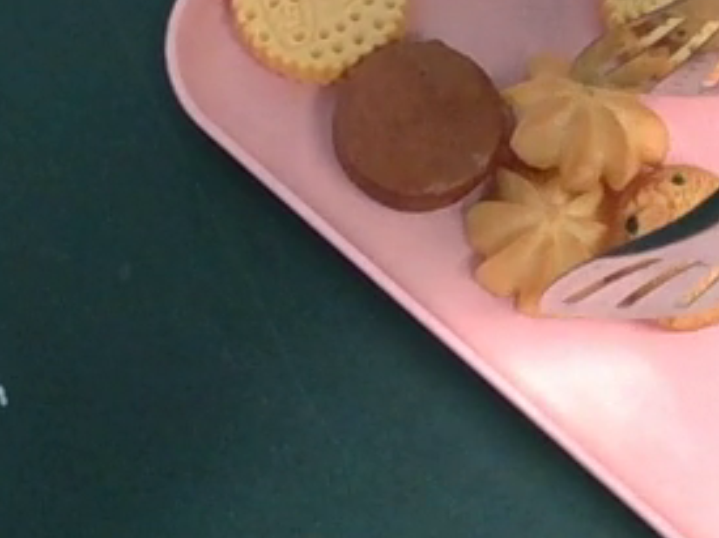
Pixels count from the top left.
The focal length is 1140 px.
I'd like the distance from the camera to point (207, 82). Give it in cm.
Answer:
I'd say 30.8cm.
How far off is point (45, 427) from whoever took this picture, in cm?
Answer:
28.9cm from the camera.
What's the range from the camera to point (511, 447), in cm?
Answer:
28.5cm or so.
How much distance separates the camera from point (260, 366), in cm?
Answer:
The camera is 29.2cm from point (260, 366).
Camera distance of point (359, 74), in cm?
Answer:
About 29.3cm from the camera.
